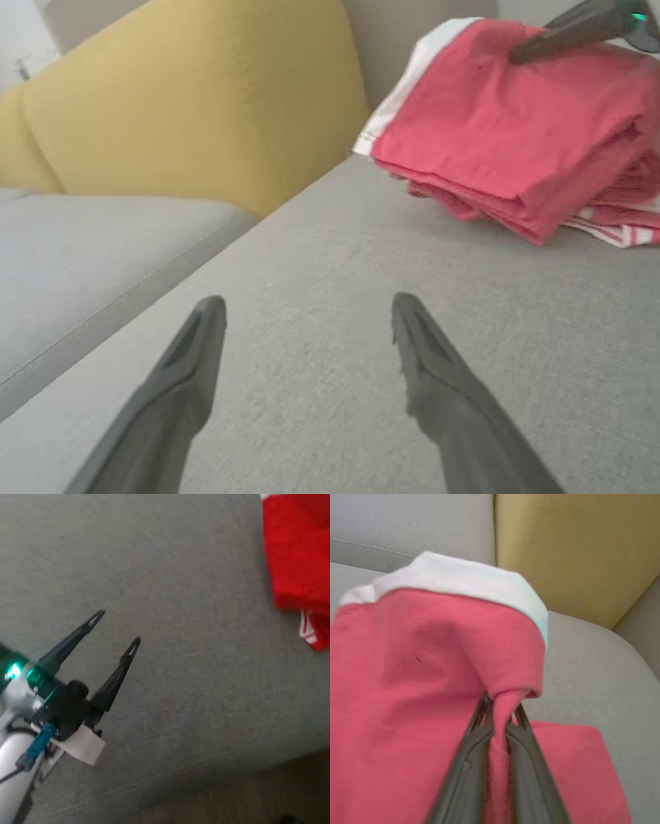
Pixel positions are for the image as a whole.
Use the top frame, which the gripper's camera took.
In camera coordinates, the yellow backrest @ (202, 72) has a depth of 64.8cm.
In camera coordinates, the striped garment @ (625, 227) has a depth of 29.2cm.
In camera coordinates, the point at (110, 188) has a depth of 110.4cm.
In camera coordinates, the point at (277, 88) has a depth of 65.4cm.
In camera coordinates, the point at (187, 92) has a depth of 69.4cm.
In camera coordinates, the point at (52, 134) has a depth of 120.3cm.
